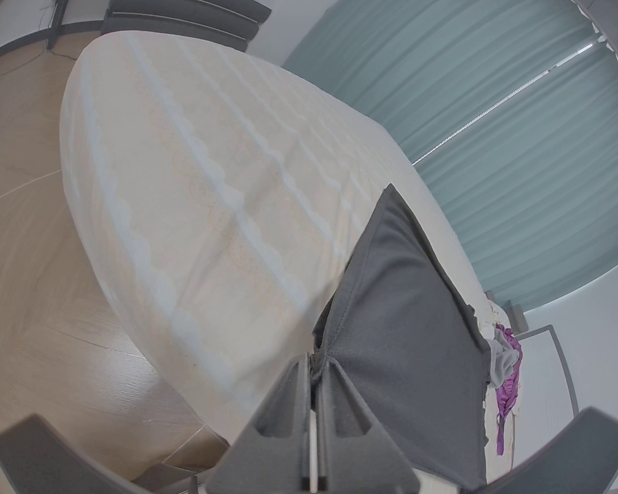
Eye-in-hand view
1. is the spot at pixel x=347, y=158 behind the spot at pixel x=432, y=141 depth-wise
no
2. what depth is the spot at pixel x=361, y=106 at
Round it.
149cm
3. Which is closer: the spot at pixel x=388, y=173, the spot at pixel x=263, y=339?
the spot at pixel x=263, y=339
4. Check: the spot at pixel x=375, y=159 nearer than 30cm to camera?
no
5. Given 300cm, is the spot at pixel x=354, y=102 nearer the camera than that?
yes
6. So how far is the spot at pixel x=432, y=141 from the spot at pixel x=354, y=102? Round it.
75cm
